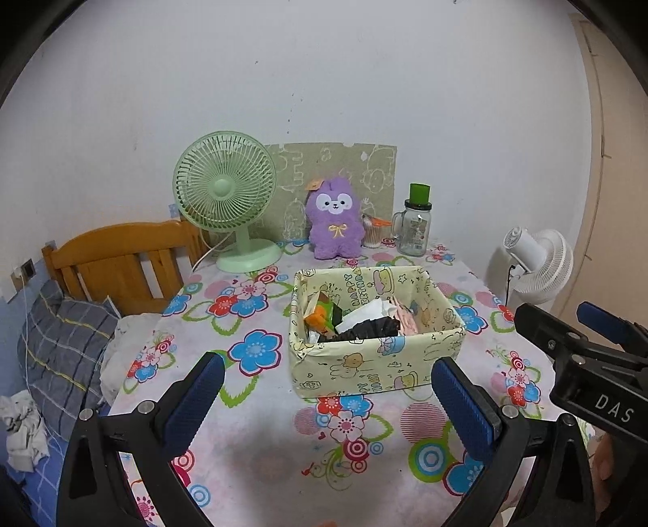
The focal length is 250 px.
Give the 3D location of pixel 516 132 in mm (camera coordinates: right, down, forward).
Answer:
(675, -535, 569)

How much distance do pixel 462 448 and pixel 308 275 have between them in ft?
1.01

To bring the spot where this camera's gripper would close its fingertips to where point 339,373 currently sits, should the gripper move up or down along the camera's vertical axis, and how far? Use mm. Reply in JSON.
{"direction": "down", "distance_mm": 61}

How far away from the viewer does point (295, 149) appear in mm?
601

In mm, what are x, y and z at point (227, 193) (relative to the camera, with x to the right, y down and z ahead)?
(-189, -171, 430)

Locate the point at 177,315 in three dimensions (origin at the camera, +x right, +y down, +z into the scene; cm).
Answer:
(-29.2, 6.3, 42.4)

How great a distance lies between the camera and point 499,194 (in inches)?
27.24

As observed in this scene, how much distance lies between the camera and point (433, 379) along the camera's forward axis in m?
0.10

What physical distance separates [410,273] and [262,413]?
28.8cm

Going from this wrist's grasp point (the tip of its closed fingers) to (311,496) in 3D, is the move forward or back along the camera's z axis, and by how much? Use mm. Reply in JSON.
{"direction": "forward", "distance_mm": 47}

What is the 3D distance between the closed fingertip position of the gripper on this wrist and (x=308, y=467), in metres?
0.18

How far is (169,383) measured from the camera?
0.29m

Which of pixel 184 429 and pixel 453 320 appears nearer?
pixel 184 429

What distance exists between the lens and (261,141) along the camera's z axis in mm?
578

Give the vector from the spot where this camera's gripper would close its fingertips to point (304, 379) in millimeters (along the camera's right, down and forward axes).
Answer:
(-23, 68, 122)

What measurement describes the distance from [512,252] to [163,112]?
1.17 metres

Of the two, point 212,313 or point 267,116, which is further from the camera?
point 267,116

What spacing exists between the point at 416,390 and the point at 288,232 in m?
0.57

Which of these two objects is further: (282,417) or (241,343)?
(241,343)

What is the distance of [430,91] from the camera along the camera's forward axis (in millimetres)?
519

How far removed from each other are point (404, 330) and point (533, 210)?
936mm

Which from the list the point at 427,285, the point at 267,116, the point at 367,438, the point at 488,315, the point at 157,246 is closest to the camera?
the point at 367,438

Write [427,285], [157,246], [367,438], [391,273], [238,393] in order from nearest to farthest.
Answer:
1. [367,438]
2. [238,393]
3. [427,285]
4. [391,273]
5. [157,246]

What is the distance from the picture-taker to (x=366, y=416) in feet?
0.85

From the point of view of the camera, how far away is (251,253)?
601mm

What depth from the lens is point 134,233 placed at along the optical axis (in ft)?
2.04

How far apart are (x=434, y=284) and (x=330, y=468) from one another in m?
0.27
